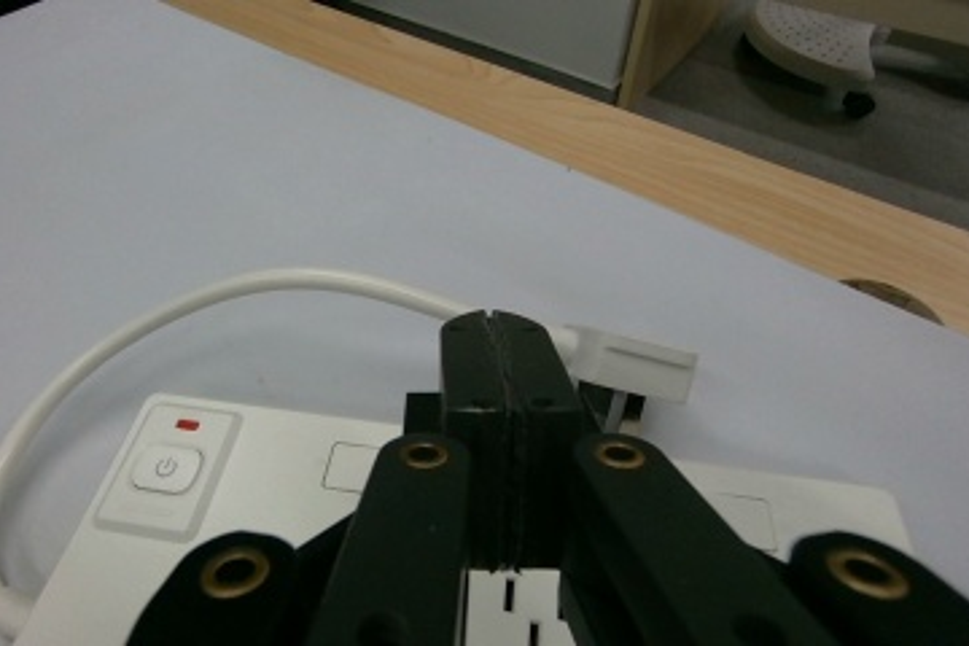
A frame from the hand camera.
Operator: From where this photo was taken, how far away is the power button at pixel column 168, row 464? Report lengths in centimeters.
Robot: It's about 16.1 cm away.
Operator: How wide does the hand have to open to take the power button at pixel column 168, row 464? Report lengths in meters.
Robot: Roughly 0.012 m.
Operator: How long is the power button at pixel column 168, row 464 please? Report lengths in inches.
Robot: Maybe 0.7 in.
